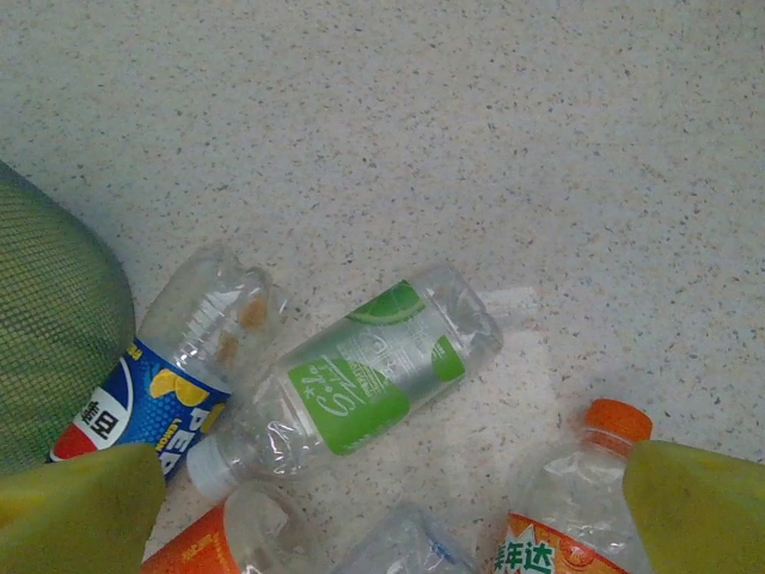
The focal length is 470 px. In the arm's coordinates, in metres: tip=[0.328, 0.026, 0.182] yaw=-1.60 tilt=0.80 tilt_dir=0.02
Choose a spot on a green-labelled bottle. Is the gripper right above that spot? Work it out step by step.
Green-labelled bottle: at (377, 377)
Where the gripper would land: (408, 460)
Error right in the picture: about -0.012 m
Error up in the picture: about 0.036 m
Picture right, in the arm's axes = (cos(yaw), sin(yaw)) = (cos(-1.60), sin(-1.60)) = (-0.029, -1.000)
Picture up, in the arm's axes = (-sin(yaw), cos(yaw)) = (1.000, -0.029)
Move = error right * picture right + error up * picture up = -0.012 * (-0.029, -1.000) + 0.036 * (1.000, -0.029) = (0.036, 0.011) m
New position = tip + move = (0.328, 0.026) + (0.036, 0.011) = (0.364, 0.037) m
Distance to move = sqrt(0.036^2 + 0.011^2) = 0.038 m
Lined up (within 0.02 m)? 0.038 >= 0.02, so no
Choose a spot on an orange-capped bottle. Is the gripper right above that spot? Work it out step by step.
Orange-capped bottle: at (574, 504)
Where the gripper would land: (408, 460)
Error right in the picture: about 0.073 m
Error up in the picture: about -0.019 m
Picture right, in the arm's axes = (cos(yaw), sin(yaw)) = (cos(-1.60), sin(-1.60)) = (-0.029, -1.000)
Picture up, in the arm's axes = (-sin(yaw), cos(yaw)) = (1.000, -0.029)
Move = error right * picture right + error up * picture up = 0.073 * (-0.029, -1.000) + (-0.019) * (1.000, -0.029) = (-0.021, -0.072) m
New position = tip + move = (0.328, 0.026) + (-0.021, -0.072) = (0.307, -0.046) m
Distance to move = sqrt((-0.021)^2 + (-0.072)^2) = 0.075 m
Lined up (within 0.02 m)? 0.075 >= 0.02, so no
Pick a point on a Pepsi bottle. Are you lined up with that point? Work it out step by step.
Pepsi bottle: at (157, 383)
Where the gripper would land: (408, 460)
Error right in the picture: about -0.116 m
Error up in the picture: about 0.035 m
Picture right, in the arm's axes = (cos(yaw), sin(yaw)) = (cos(-1.60), sin(-1.60)) = (-0.029, -1.000)
Picture up, in the arm's axes = (-sin(yaw), cos(yaw)) = (1.000, -0.029)
Move = error right * picture right + error up * picture up = -0.116 * (-0.029, -1.000) + 0.035 * (1.000, -0.029) = (0.038, 0.115) m
New position = tip + move = (0.328, 0.026) + (0.038, 0.115) = (0.366, 0.141) m
Distance to move = sqrt(0.038^2 + 0.115^2) = 0.121 m
Lined up (within 0.02 m)? 0.121 >= 0.02, so no
